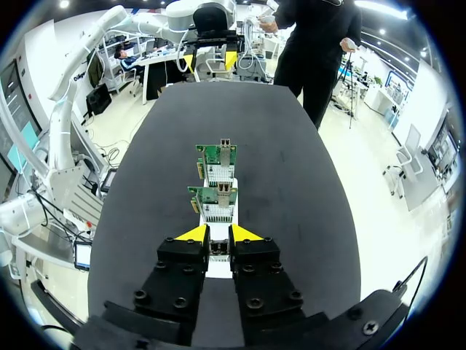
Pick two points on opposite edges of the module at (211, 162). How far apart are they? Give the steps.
True span ≈ 6.8 cm
Edge pixels: (196, 163), (235, 161)
Span in pixels = √((235 - 196)² + (163 - 161)²) = 39 px
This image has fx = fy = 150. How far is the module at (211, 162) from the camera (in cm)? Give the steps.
Distance from the camera = focal length × true span / span in pixels = 150 × 6.8 / 39 = 26.2 cm
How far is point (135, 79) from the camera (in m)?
2.071
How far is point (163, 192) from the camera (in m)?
0.354
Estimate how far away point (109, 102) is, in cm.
231.5
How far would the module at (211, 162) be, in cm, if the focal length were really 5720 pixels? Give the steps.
Distance from the camera = focal length × true span / span in pixels = 5720 × 6.8 / 39 = 997.3 cm
